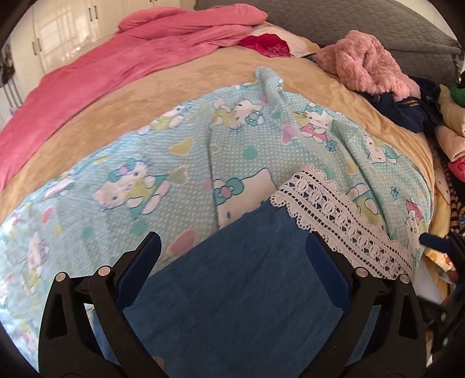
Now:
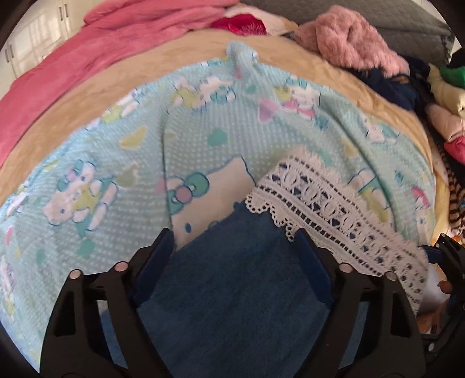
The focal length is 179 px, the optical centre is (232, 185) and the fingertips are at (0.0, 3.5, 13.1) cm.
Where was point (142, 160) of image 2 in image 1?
[190, 164]
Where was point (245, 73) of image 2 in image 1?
[272, 99]
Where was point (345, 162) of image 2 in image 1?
[346, 177]
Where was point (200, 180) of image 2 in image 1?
[237, 183]
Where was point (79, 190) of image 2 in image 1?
[132, 182]
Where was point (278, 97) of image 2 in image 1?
[297, 122]
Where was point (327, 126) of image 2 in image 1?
[335, 148]
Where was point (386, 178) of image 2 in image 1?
[380, 191]
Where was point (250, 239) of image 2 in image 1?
[272, 223]
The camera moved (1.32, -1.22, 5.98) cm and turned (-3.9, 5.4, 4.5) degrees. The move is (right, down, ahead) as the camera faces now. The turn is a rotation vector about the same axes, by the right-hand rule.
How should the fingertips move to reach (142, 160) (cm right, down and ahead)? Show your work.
Same point in image 1: (190, 164)
Lens distortion: too large to triangulate
Depth ≈ 16.5 cm
Right of the camera ≈ -9.1 cm
Down from the camera ≈ -2.5 cm
From the fingertips = (right, down, depth) − fingertips = (-9.1, -2.5, 16.5) − (0.0, 3.5, 13.1) = (-9.1, -6.0, 3.4) cm
Would the fingertips close on that exact spot? no
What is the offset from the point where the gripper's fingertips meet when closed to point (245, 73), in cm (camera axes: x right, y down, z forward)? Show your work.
Same point in image 1: (272, 99)
Lens distortion: too large to triangulate
Depth ≈ 23.8 cm
Right of the camera ≈ 2.0 cm
Down from the camera ≈ -17.2 cm
From the fingertips = (right, down, depth) − fingertips = (2.0, -17.2, 23.8) − (0.0, 3.5, 13.1) = (2.0, -20.7, 10.7) cm
Would the fingertips close on that exact spot? no
